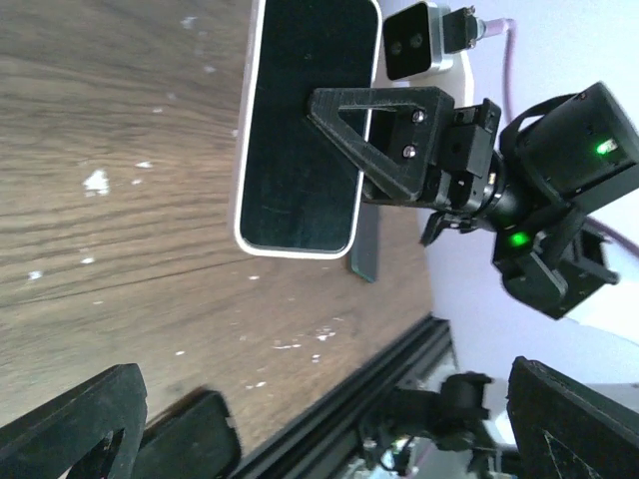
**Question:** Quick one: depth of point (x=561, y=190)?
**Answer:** approx. 261 millimeters

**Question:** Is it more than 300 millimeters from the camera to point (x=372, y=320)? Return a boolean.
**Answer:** true

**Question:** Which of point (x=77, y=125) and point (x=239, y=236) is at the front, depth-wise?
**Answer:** point (x=239, y=236)

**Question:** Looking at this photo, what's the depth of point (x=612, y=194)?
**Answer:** approx. 255 millimeters

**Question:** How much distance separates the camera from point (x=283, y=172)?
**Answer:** approx. 199 millimeters

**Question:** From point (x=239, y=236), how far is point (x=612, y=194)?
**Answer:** approx. 242 millimeters

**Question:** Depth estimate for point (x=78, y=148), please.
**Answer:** approx. 277 millimeters

